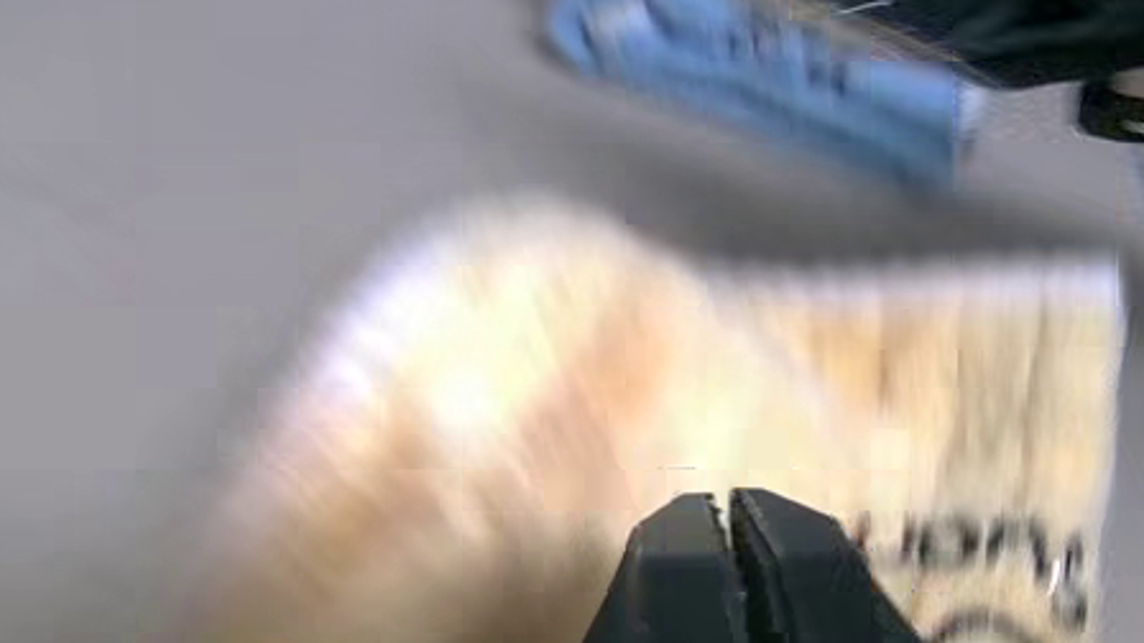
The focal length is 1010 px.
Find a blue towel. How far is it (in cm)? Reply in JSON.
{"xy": [639, 21], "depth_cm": 34.8}
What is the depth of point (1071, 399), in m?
0.154
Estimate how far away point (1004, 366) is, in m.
0.157
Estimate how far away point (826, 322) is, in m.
0.159
